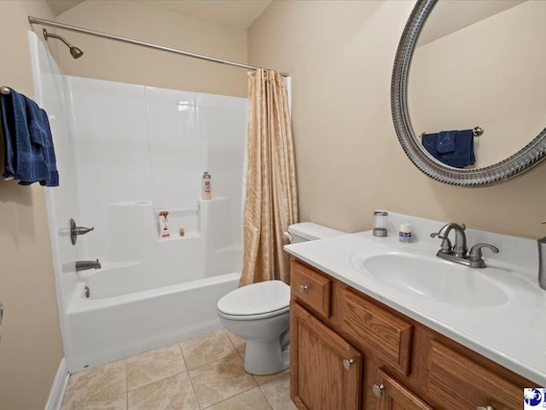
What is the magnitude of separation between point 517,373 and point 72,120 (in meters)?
2.67

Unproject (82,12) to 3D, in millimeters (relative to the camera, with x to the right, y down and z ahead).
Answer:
(-1456, -1469, 2052)

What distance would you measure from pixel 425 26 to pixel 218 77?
1949mm

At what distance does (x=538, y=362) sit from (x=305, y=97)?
5.61ft

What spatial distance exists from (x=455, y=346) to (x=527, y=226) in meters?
0.57

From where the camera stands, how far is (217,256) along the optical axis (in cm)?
245

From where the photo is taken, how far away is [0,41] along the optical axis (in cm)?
108

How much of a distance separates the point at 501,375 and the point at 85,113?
2.64 m

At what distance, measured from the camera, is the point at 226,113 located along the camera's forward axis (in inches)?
97.0

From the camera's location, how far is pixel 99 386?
58.6 inches

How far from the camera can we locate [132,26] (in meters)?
2.22

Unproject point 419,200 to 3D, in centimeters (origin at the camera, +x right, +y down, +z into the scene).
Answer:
(66, -2, 115)

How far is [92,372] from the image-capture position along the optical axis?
160 cm

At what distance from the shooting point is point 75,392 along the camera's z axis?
57.4 inches

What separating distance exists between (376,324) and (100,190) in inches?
87.2

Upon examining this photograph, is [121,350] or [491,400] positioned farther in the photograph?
[121,350]

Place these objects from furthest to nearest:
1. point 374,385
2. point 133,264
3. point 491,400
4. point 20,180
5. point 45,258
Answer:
point 133,264, point 45,258, point 20,180, point 374,385, point 491,400

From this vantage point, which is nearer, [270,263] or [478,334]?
[478,334]

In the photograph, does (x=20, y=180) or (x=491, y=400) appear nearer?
(x=491, y=400)

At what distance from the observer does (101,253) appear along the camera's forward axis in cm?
214

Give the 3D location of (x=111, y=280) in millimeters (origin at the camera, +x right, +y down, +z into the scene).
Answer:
(-1250, 590, 2080)

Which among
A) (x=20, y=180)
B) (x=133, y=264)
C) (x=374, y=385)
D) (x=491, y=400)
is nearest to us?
(x=491, y=400)

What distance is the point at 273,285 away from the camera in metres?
1.71
